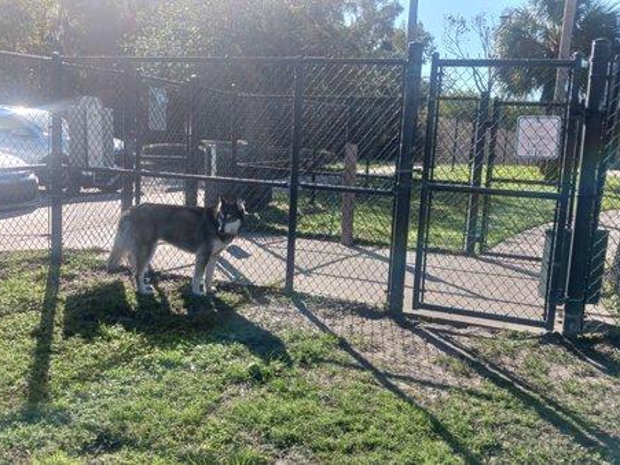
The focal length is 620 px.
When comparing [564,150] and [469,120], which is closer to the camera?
[564,150]

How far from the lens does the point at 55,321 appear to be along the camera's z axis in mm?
5095

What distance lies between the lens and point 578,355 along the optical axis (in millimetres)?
4780

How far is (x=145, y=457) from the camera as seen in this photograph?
3.17 meters

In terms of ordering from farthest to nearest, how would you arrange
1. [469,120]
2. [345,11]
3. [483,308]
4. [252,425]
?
[345,11]
[469,120]
[483,308]
[252,425]

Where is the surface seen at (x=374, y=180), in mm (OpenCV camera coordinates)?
(1262, -1005, 12155)

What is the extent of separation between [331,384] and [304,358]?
0.45 meters

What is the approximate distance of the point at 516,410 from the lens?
12.5 feet

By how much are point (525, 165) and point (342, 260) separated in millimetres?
3094

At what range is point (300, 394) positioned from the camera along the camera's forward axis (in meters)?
3.91

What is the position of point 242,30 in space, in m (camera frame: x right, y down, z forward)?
(-1.82, -5.45, 16.97)

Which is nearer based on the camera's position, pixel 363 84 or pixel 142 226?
pixel 142 226

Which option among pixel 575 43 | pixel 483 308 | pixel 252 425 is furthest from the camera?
pixel 575 43

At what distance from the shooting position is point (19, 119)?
1295 cm

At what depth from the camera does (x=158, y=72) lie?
14604 millimetres

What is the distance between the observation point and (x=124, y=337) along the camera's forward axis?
480cm

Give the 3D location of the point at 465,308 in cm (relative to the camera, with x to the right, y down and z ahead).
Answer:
(144, 71, 576)

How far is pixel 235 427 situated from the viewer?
3.48 m

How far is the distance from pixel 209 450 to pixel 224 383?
85 centimetres

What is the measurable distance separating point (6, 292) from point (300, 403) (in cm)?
340

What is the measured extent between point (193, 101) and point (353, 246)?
3.02 metres

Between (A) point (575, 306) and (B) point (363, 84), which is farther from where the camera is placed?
(B) point (363, 84)

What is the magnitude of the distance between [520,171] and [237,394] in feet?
26.2
